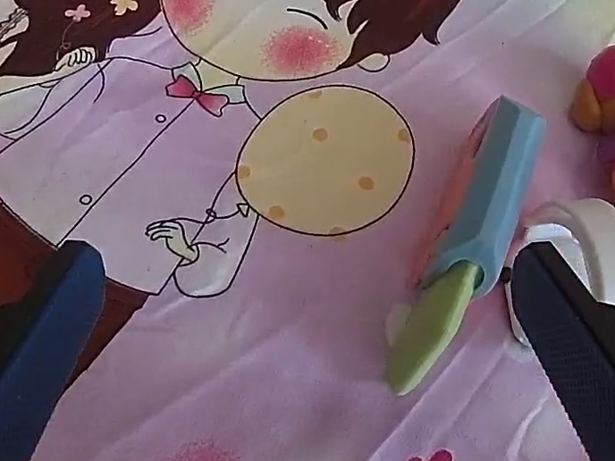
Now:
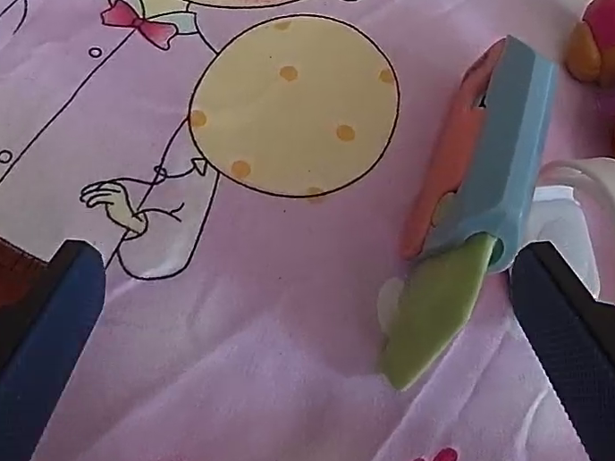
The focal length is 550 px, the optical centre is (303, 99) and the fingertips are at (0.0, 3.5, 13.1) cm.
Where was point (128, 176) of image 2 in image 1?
[185, 216]
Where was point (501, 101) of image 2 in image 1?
[489, 153]
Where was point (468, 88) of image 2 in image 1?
[471, 142]
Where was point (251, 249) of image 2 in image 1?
[281, 276]
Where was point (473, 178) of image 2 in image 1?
[460, 217]
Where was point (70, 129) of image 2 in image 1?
[139, 179]
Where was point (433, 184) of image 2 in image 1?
[436, 224]
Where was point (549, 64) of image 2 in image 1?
[537, 119]
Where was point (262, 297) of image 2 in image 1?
[288, 313]
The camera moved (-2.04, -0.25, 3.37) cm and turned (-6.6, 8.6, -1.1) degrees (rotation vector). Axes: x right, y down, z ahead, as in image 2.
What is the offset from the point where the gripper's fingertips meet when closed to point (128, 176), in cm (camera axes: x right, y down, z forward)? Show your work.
In image 1: (185, 216)
Lens distortion: too large to triangulate
Depth ≈ 14.3 cm
Right of the camera ≈ -4.8 cm
Down from the camera ≈ 2.1 cm
Offset = (right, down, depth) − fingertips = (-4.8, 2.1, 14.3) − (0.0, 3.5, 13.1) = (-4.8, -1.4, 1.2) cm
Would the fingertips close on that exact spot? no
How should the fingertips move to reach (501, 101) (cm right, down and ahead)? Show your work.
In image 1: (489, 153)
Lens distortion: small
Without the rotation = (489, 153) rotated by (6.6, -8.6, 1.1) degrees = (400, 91)
Disparity in x = 400 − 501 = -101 px
Pixels from centre = 400 − 303 = 97 px
Depth = (focal length × move right − pixels from centre × move ahead) / disparity = (550 × (-2.04) − 97 × 3.37) / (-101) = (-1122 − 326.89) / (-101) = -1448.89 / (-101) = 14.3 cm
Right of the camera ≈ 5.4 cm
Down from the camera ≈ 0.1 cm
Offset = (right, down, depth) − fingertips = (5.4, 0.1, 14.3) − (0.0, 3.5, 13.1) = (5.4, -3.4, 1.2) cm
Would the fingertips close on that exact spot? no
